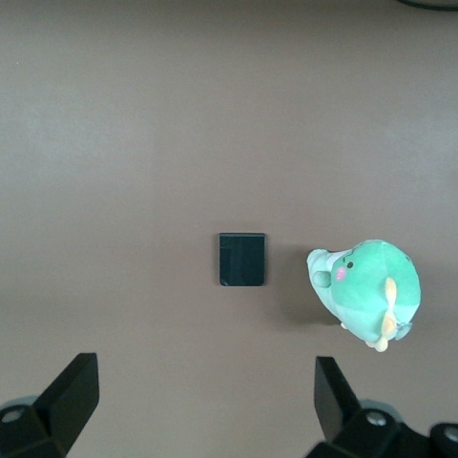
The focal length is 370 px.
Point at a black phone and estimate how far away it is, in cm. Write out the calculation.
Location: (242, 258)
Edges: (242, 233), (242, 286)
Apparent span = 286 - 233 = 53 px
Actual span: about 8.6 cm
Depth = focal length * actual span / apparent span = 370 * 8.6 / 53 = 60.0 cm
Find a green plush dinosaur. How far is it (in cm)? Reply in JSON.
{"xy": [368, 289], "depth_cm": 42.2}
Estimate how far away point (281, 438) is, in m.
0.63
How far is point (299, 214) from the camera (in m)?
0.59
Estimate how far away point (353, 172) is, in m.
0.58
